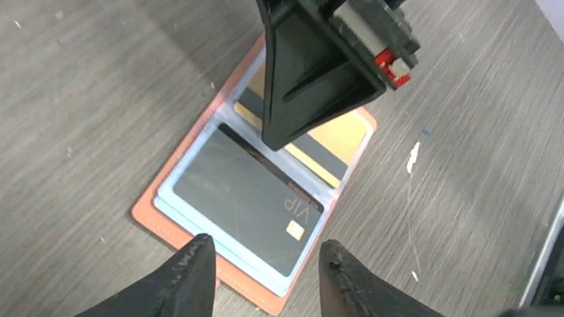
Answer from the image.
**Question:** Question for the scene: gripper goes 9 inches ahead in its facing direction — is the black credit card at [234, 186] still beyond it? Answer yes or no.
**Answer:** No.

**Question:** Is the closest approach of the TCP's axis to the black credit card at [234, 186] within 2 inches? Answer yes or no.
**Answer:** No.

